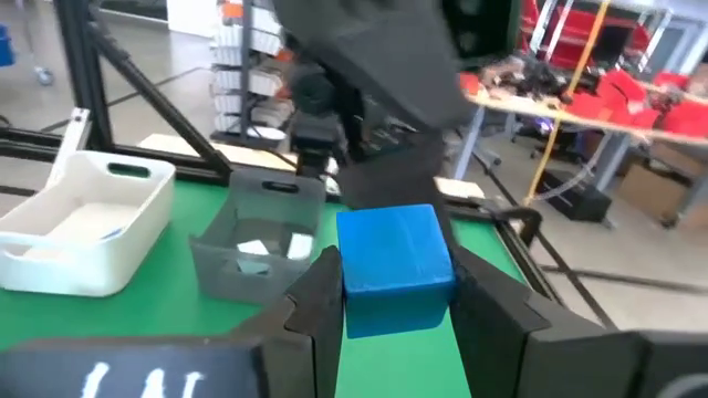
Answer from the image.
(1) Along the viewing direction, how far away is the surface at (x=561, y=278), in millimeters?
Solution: 2064 mm
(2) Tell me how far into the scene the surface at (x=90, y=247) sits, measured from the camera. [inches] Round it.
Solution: 13 in
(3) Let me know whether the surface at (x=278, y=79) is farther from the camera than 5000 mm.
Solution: no
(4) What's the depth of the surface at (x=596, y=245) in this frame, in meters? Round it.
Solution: 2.46 m
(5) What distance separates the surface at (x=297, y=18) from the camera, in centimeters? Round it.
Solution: 11 cm
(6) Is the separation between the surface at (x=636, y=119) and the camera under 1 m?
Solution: no
